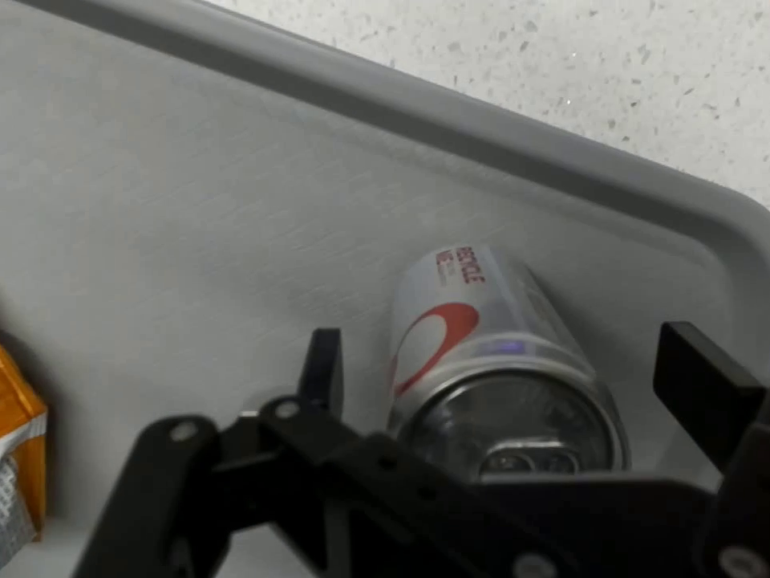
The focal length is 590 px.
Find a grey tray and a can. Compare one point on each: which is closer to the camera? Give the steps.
Grey tray: pixel (193, 191), depth ≈ 21.9 cm
Can: pixel (503, 408), depth ≈ 12.9 cm
Depths: 12.9 < 21.9
Closer to the camera: can
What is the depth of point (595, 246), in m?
0.224
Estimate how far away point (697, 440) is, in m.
0.140
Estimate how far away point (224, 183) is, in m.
0.218
